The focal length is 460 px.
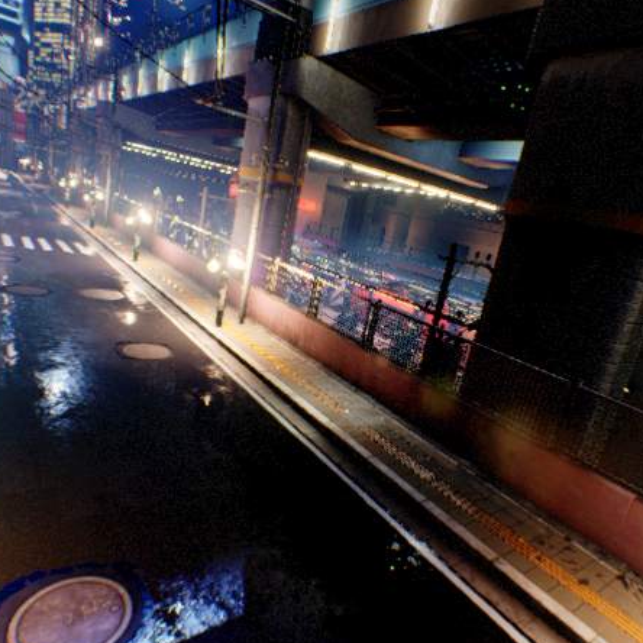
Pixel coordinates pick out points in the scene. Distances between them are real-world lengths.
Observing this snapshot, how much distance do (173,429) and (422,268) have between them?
34.6m

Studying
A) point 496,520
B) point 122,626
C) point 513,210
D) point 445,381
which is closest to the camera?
point 122,626

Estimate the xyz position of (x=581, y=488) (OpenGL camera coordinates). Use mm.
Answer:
(4119, -2647, -6969)

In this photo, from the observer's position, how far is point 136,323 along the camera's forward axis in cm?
1410

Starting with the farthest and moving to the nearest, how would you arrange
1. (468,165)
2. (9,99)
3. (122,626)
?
(9,99) → (468,165) → (122,626)

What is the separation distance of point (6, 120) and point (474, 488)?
9322 centimetres

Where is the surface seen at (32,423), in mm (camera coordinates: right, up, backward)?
(-4724, -1700, -7910)

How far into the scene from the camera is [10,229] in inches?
1013

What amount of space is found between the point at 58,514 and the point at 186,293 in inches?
503

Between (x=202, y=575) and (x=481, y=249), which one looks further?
(x=481, y=249)

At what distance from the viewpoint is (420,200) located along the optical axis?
224 ft

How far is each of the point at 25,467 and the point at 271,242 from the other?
13851mm

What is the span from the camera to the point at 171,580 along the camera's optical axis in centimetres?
525

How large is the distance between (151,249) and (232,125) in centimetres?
1118

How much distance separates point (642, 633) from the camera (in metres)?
5.23

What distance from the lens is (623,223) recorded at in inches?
316

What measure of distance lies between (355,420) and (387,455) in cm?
138

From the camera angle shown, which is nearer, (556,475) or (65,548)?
(65,548)

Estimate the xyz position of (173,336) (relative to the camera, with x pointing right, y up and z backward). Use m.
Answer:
(-4.18, -0.46, -13.54)

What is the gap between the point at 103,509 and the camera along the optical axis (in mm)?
6198

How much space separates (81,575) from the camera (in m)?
5.13

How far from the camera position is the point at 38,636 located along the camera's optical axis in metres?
4.40
